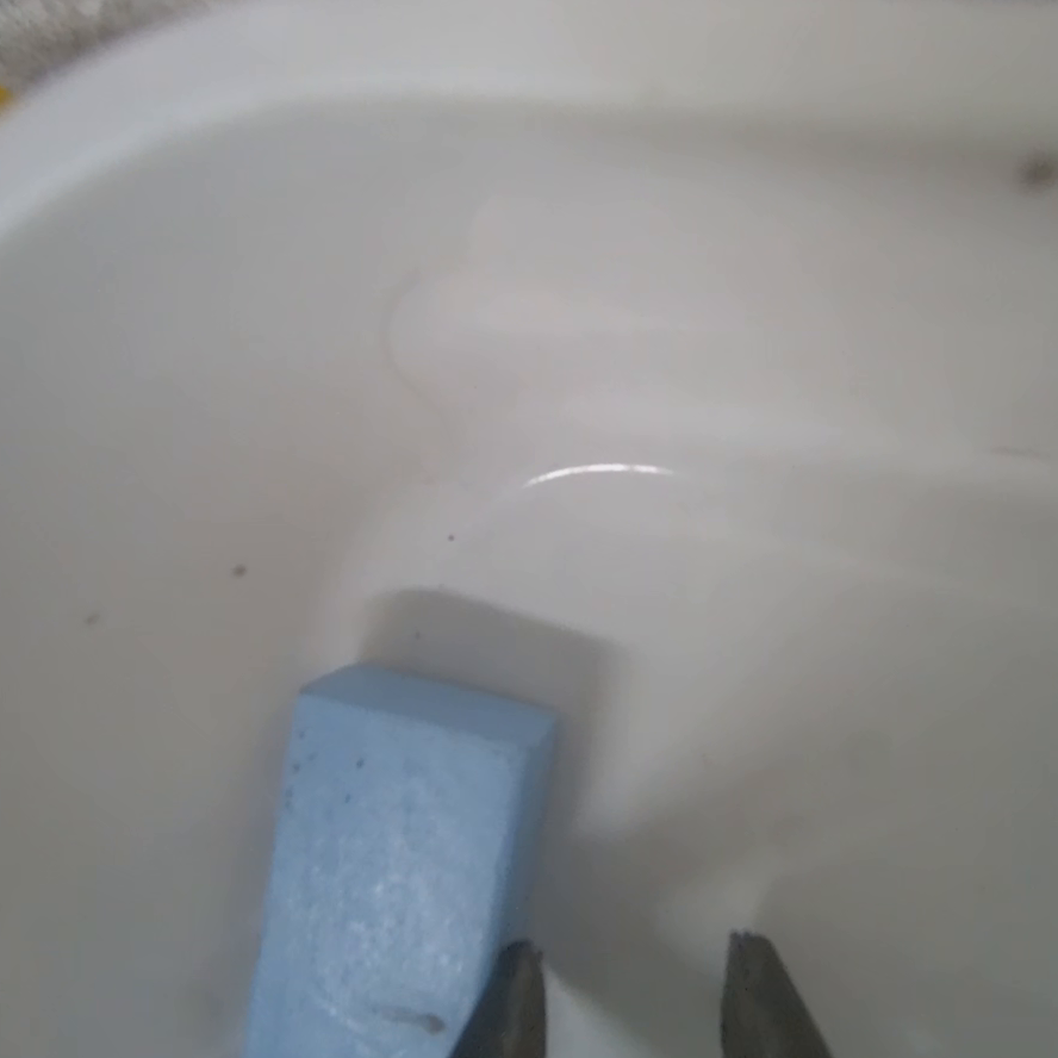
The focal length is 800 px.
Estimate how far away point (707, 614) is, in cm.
9.8
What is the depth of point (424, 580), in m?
0.104
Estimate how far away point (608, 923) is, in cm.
10.1
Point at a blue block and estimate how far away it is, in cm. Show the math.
Location: (418, 764)
Edge pixels: (265, 922), (494, 956)
Apparent size = sqrt((494 - 265)^2 + (956 - 922)^2) = 232 px
Physical size ≈ 2.7 cm
Distance = focal length * physical size / apparent size = 800 * 2.7 / 232 = 9.3 cm
